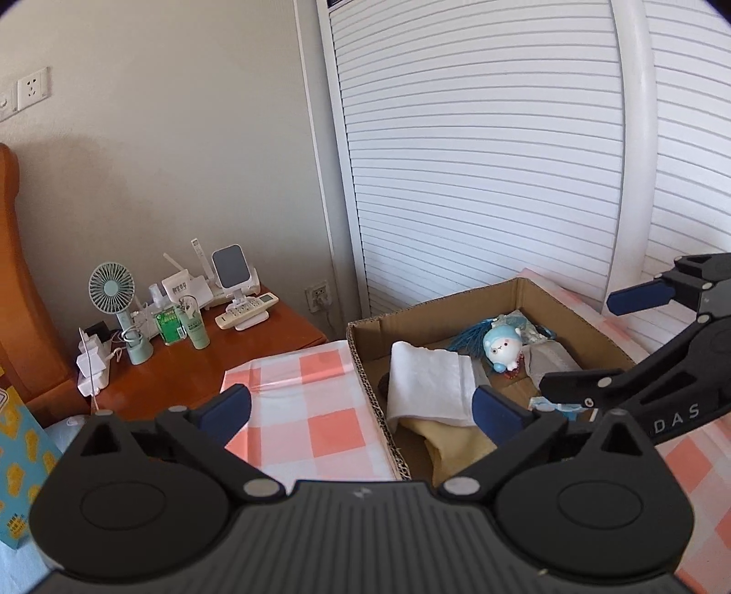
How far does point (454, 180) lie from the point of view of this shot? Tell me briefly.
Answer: Somewhere near 644 mm.
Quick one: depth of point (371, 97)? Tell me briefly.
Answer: Around 715 mm.
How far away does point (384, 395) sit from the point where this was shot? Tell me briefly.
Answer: 355 mm, roughly.
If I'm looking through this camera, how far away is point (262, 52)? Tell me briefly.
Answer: About 684 mm.
